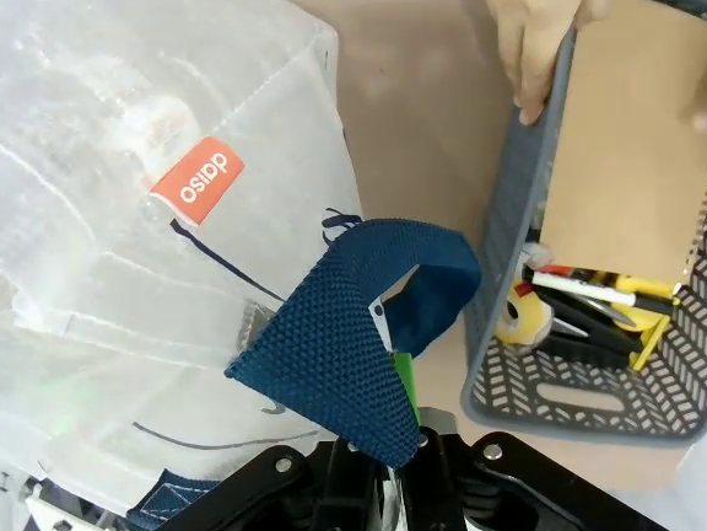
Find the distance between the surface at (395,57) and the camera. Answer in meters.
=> 0.322
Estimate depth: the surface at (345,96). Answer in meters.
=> 0.338
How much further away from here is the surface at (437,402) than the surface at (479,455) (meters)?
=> 0.315
